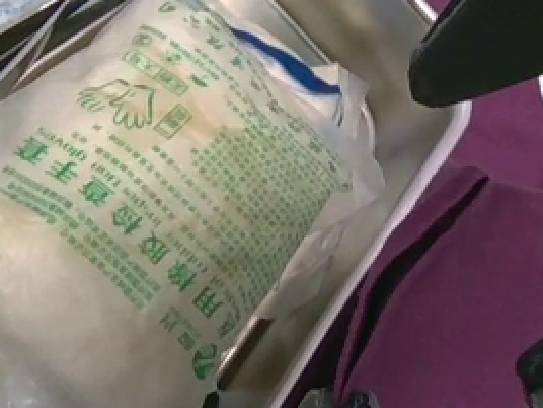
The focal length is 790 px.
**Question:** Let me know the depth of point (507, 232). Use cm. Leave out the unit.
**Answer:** 31.9

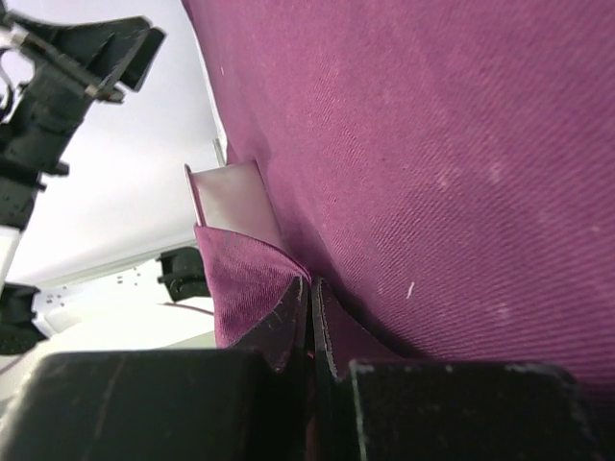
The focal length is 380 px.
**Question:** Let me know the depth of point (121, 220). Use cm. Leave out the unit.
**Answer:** 86.0

